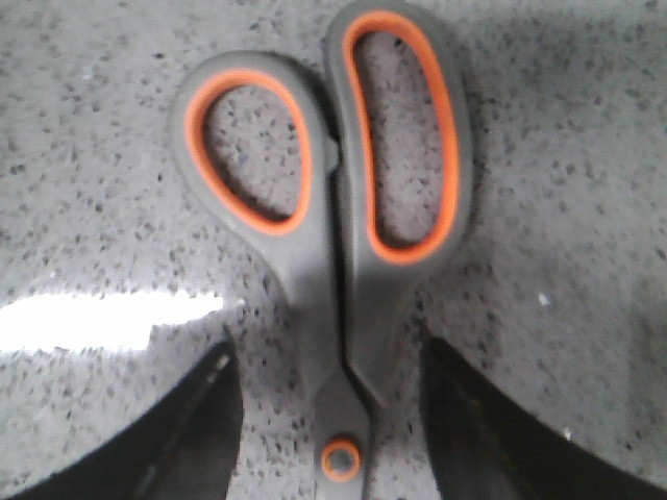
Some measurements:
[request] Along the approach direction, how far is the scissors seen at (334, 229) past the fingertips, in cm? Round it. Don't use digits.
[reply] Three centimetres
[request] Across and up/down, how far is the scissors seen at (334, 229) from where the TCP is pointing, in cm? Round it. Don't use digits.
[reply] Left by zero centimetres / up by three centimetres
